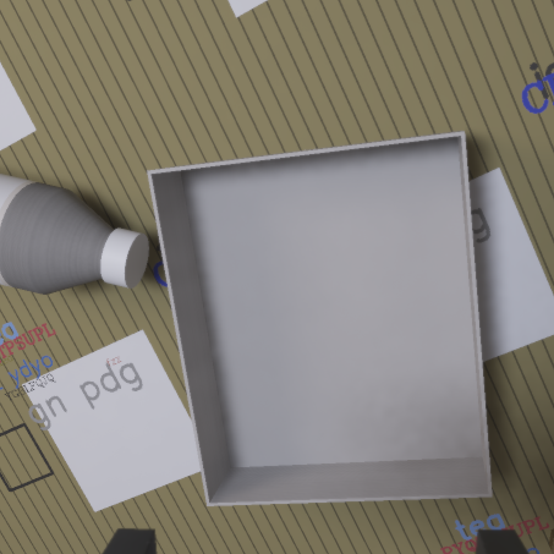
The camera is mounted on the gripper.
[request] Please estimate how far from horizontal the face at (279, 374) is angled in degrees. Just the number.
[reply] 0
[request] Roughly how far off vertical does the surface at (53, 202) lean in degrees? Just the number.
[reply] 24
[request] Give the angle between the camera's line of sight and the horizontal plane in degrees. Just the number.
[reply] 72
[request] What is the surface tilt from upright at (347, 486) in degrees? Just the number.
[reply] 0
